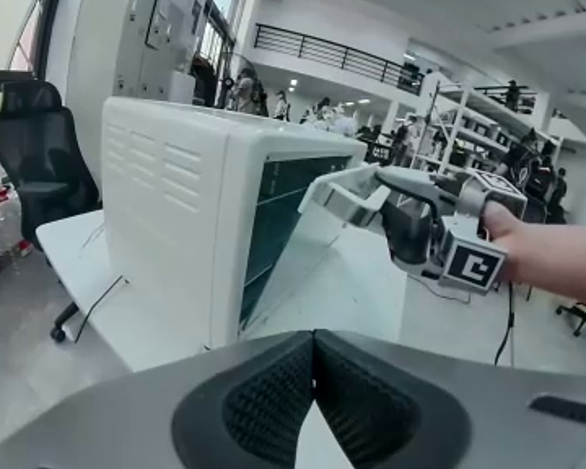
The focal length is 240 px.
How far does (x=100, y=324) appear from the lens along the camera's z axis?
287mm

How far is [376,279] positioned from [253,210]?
1.373 feet

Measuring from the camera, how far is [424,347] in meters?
1.346

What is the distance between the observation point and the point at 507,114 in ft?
6.663

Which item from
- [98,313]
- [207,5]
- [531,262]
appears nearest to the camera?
[531,262]

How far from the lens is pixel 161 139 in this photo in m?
0.209

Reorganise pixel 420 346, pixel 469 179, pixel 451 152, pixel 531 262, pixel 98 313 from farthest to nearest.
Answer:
pixel 451 152, pixel 420 346, pixel 98 313, pixel 469 179, pixel 531 262

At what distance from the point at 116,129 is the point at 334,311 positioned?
0.419 m

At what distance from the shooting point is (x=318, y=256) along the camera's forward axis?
1.771 feet

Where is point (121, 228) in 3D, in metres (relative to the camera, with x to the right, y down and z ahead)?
(-0.235, -0.005, 0.303)

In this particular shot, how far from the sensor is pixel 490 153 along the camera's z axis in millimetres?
2519

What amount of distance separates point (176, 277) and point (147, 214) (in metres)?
0.078

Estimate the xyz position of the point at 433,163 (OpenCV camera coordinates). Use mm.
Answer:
(1659, -828, 2550)

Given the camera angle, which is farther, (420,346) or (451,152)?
(451,152)

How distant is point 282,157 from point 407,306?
1812 mm

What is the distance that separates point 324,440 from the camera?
0.223 m

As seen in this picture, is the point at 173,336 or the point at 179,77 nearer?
the point at 173,336

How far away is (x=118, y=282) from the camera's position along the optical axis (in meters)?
0.360

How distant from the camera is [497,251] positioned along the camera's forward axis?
0.187m

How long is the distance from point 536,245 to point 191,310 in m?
0.379

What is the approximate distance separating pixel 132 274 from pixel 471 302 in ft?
8.019

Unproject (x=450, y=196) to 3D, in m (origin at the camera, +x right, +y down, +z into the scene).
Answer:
(0.184, -0.043, 0.252)

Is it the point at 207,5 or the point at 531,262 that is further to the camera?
the point at 207,5
